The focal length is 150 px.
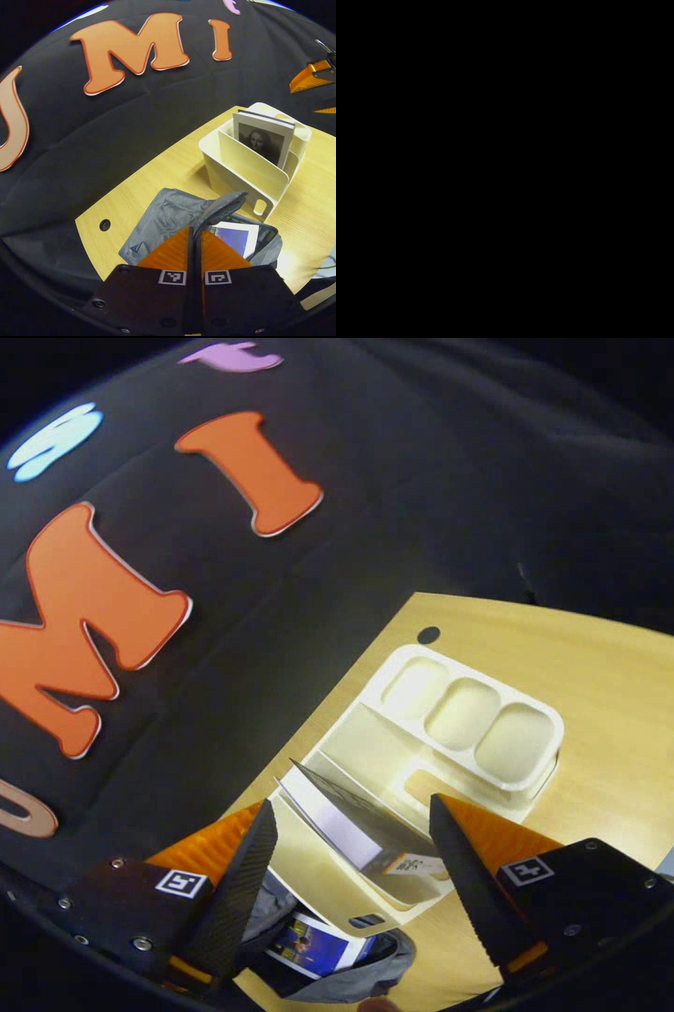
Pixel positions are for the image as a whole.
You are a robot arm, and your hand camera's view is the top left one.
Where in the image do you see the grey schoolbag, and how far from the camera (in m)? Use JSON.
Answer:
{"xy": [168, 215], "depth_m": 0.429}

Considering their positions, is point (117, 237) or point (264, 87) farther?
point (264, 87)

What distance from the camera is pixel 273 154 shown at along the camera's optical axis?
1.056 ft

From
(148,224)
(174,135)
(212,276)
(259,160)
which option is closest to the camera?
(212,276)

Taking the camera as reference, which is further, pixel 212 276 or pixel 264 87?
pixel 264 87

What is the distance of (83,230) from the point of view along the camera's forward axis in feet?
1.733

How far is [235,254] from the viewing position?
82 mm

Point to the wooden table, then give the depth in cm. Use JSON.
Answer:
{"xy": [312, 205], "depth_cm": 28.9}

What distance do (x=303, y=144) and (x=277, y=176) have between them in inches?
7.60

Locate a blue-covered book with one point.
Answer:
[237, 237]

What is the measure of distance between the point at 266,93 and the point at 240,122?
3.041ft

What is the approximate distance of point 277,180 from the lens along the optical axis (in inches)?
12.39

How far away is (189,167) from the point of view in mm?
587

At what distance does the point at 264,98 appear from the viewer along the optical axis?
904 millimetres

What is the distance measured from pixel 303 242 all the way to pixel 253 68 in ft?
3.570

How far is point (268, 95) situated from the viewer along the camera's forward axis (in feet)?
2.843

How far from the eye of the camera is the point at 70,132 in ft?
1.225

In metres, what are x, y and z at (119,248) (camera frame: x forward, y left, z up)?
(0.428, 0.180, -0.307)

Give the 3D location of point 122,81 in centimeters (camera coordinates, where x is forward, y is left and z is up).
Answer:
(36.7, 15.0, 29.6)

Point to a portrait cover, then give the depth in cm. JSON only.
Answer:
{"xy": [263, 140], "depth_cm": 32.0}

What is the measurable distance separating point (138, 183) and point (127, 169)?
0.279ft

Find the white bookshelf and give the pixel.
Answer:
(243, 172)
